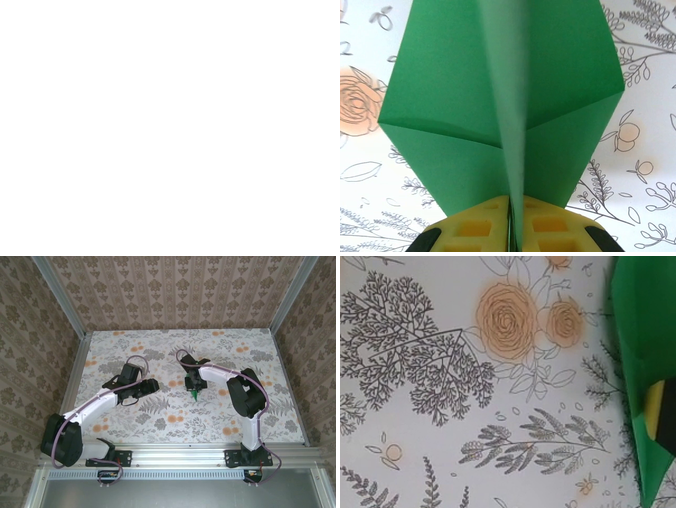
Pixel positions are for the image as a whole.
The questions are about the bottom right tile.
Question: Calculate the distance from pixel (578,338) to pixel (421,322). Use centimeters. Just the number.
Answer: 10.3

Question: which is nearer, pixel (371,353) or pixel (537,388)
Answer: pixel (371,353)

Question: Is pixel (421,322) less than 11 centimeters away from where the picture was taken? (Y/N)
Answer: N

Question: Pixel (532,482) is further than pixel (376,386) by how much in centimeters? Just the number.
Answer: 5.4

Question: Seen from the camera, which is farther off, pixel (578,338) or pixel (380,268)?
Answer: pixel (578,338)

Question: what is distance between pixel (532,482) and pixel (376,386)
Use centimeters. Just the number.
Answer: 10.3

